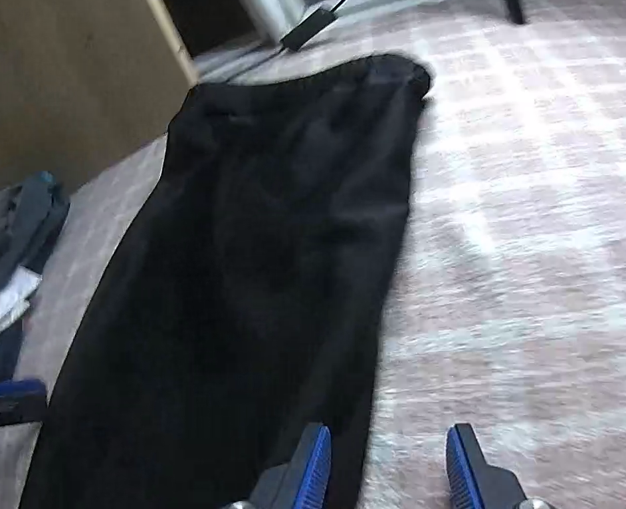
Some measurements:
The distance between the lens and the plaid cloth @ (x=619, y=257) is 14.3 cm.
A straight line from the spot at pixel (x=92, y=159) to the plaid cloth @ (x=619, y=257) would be 54.9 cm long.
When the spot at pixel (x=185, y=388) and the spot at pixel (x=135, y=340) are compared by distance to the camera, the closer is the spot at pixel (x=185, y=388).
From the lens, the spot at pixel (x=92, y=159) is about 46.9 cm away.
Relative to the camera, the spot at pixel (x=126, y=358) sits at a depth of 22.0 cm.
From the viewpoint of this photo, the spot at pixel (x=230, y=191) is 26.6 cm away.
In camera coordinates, the spot at pixel (x=543, y=11) has a depth of 31.1 cm.
